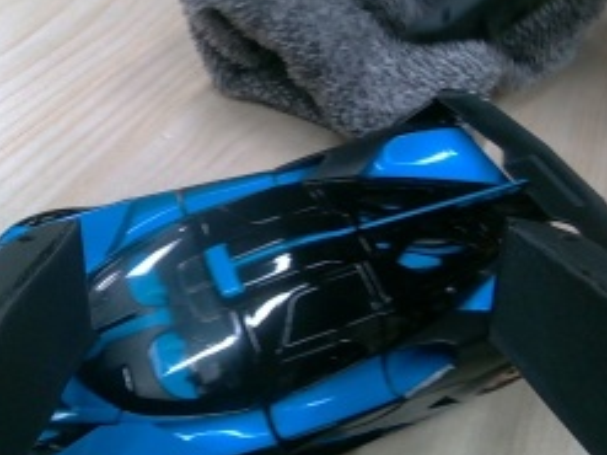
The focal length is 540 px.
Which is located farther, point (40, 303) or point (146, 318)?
point (146, 318)

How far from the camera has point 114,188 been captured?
0.499ft

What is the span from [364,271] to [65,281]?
5.5cm

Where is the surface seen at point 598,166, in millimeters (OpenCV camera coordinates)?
(99, -21, 193)

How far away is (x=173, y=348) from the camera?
9.7 centimetres

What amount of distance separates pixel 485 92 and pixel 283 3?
2.79 inches

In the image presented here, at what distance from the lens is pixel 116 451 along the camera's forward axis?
87 millimetres

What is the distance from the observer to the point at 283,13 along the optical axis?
15.3 centimetres

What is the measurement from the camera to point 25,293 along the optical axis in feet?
0.221

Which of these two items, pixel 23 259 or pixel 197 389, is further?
pixel 197 389

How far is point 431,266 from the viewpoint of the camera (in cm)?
11.2

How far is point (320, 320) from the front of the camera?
0.099m

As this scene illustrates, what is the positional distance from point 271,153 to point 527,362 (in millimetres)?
106

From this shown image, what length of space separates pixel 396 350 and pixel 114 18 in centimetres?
17.2

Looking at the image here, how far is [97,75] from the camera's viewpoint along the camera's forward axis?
0.181m

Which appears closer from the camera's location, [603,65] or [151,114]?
[151,114]

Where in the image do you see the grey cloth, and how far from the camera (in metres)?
[332, 20], 0.157 metres

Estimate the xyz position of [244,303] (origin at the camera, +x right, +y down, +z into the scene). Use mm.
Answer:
(-11, 14, 99)
